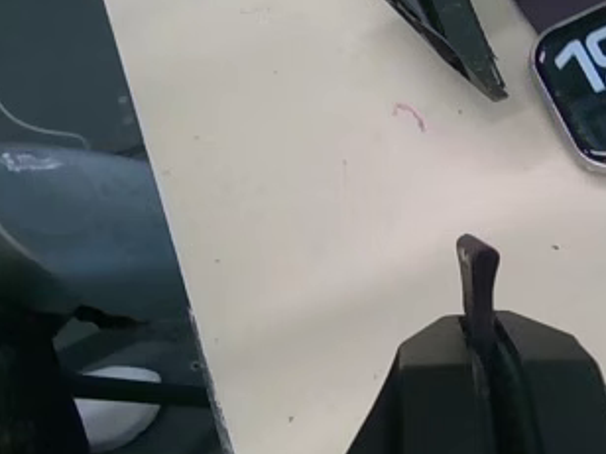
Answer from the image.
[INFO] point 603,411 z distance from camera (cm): 6.8
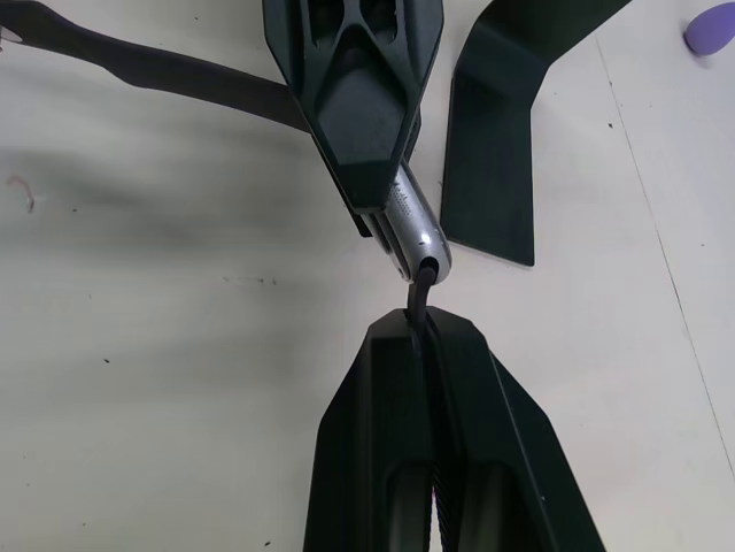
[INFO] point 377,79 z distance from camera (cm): 7.0
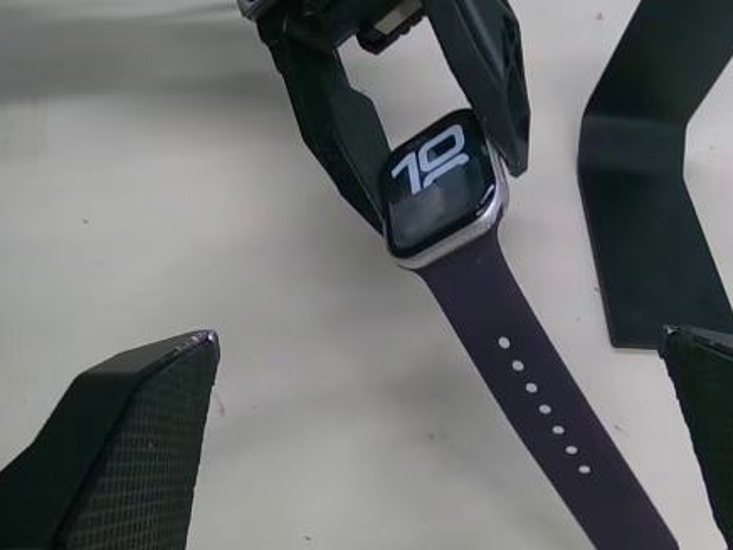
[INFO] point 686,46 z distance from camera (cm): 26.4
